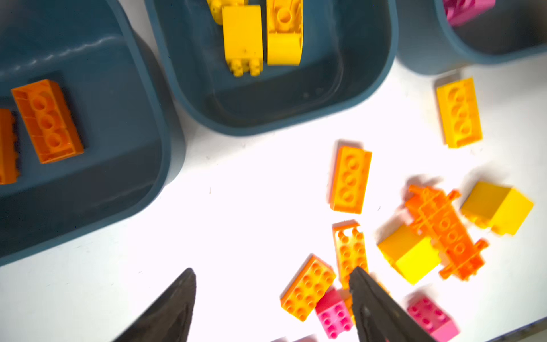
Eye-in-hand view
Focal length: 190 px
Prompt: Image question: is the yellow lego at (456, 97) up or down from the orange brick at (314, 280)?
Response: Up.

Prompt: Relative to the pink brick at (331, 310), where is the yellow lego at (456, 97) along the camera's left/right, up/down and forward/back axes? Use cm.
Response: 13.4 cm to the right, 21.3 cm up and 0.2 cm back.

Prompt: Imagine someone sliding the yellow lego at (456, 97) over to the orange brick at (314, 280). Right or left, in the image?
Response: Left.

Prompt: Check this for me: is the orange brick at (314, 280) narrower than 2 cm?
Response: No.

